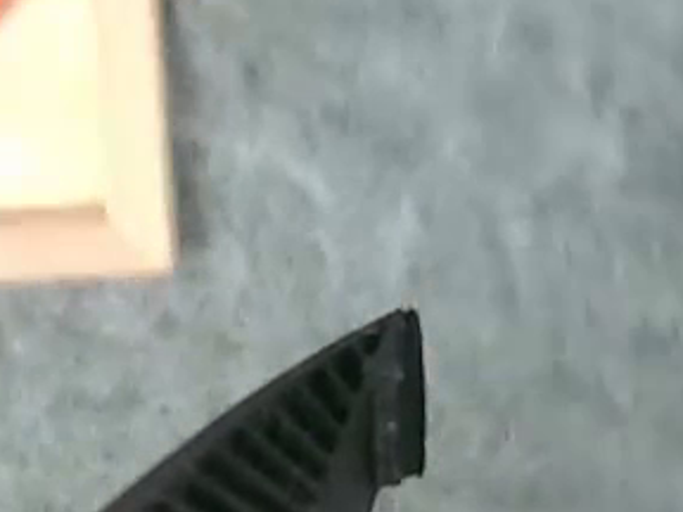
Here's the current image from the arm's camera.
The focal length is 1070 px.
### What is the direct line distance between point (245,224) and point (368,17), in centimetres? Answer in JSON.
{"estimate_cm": 4.5}

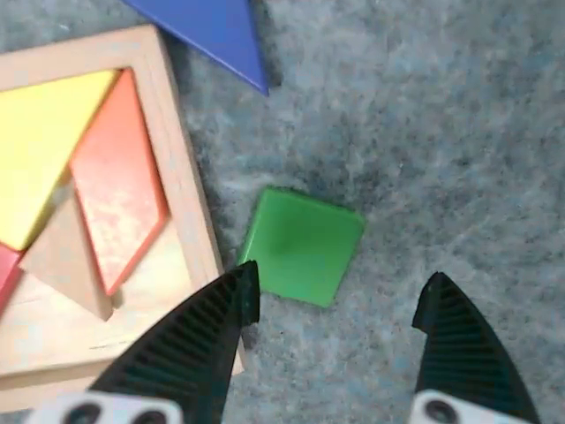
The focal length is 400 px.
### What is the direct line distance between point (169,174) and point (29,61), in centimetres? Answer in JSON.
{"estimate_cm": 5.5}

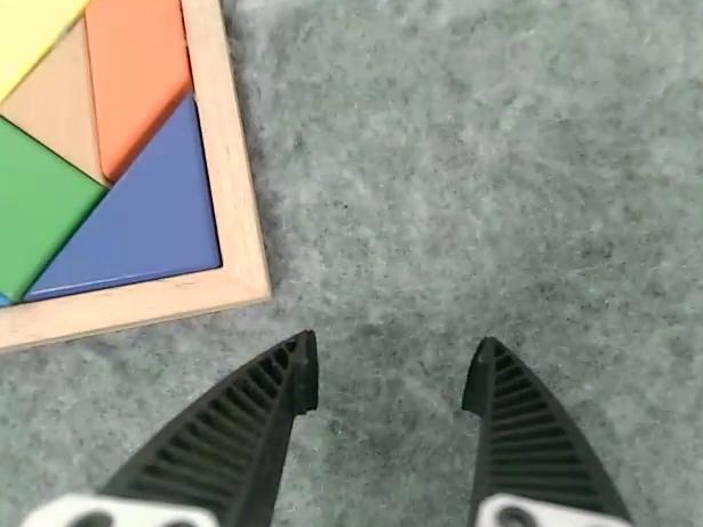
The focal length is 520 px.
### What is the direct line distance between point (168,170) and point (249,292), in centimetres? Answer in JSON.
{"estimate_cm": 4.0}

